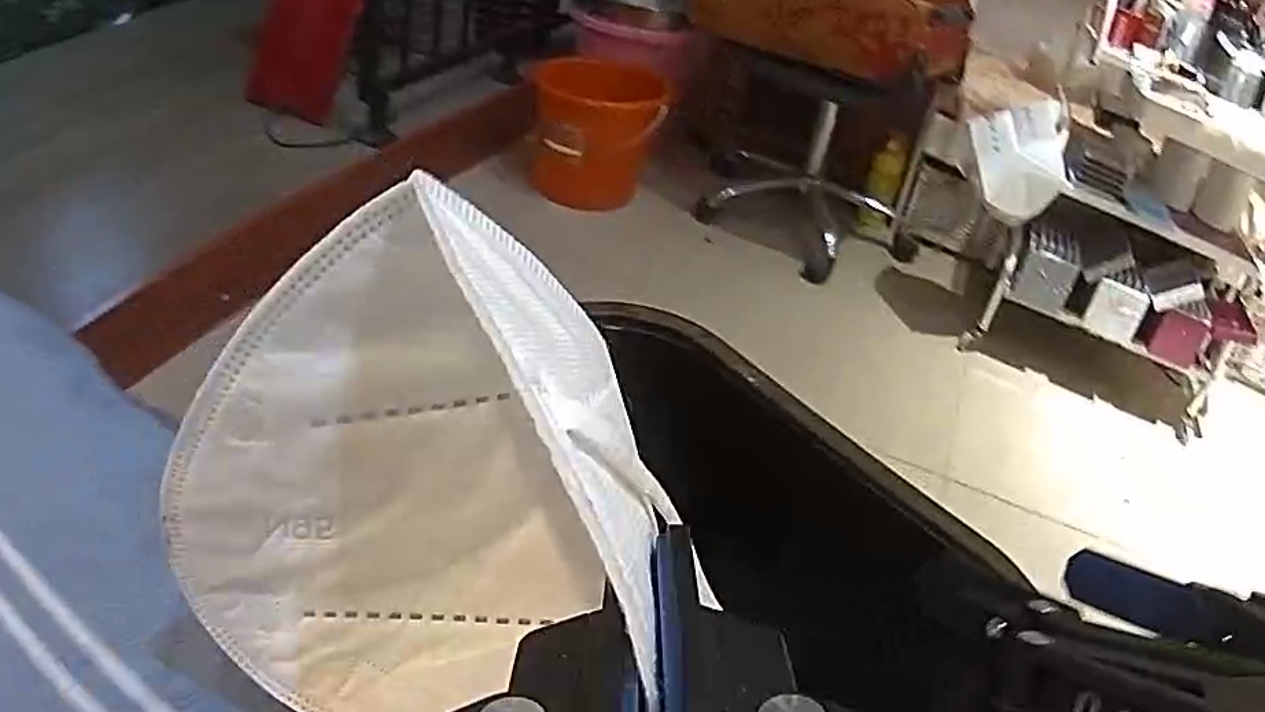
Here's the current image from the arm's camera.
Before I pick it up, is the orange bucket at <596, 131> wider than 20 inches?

Nope

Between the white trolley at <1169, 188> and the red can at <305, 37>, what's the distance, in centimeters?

174.2

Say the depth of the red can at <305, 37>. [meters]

1.526

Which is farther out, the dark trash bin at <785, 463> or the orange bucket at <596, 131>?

orange bucket

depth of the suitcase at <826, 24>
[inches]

56.1

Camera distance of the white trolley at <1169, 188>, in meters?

1.403

